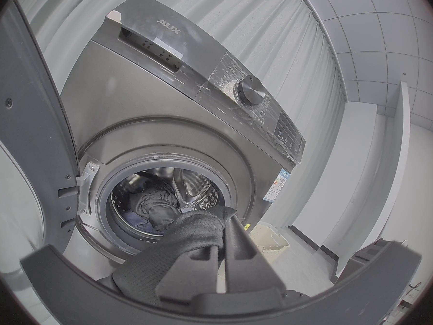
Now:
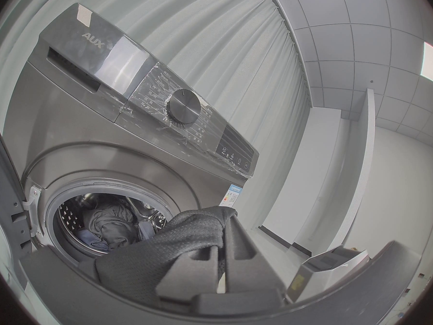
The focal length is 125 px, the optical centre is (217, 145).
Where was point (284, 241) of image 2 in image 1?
[312, 243]
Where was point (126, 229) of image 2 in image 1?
[172, 212]
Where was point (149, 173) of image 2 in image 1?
[216, 150]
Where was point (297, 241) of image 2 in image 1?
[325, 244]
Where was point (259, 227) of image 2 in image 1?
[289, 227]
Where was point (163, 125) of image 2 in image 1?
[236, 105]
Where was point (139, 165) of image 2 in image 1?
[209, 142]
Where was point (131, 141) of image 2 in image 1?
[207, 118]
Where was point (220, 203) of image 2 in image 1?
[271, 187]
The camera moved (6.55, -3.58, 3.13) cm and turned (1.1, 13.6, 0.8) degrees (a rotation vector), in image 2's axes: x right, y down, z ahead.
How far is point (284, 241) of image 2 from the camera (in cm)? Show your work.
In image 1: (312, 243)
Lens distortion: too large to triangulate
Depth ≈ 168.6 cm
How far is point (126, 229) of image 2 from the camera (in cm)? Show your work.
In image 1: (172, 212)
Lens distortion: too large to triangulate
Depth ≈ 30.7 cm
